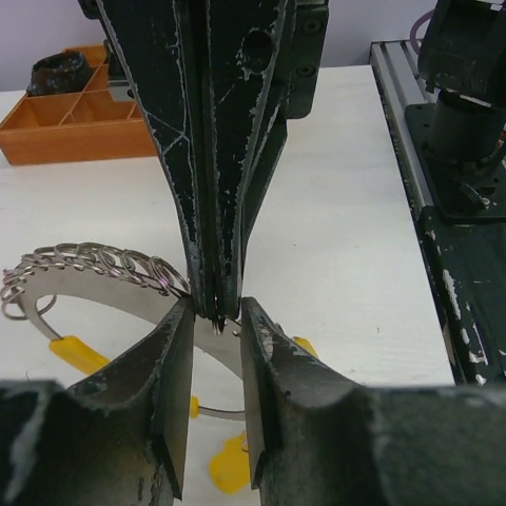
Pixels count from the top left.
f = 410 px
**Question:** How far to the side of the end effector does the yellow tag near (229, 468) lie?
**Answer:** 0.6 centimetres right

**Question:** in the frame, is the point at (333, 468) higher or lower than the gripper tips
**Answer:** lower

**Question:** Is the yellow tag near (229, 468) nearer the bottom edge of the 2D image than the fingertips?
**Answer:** yes

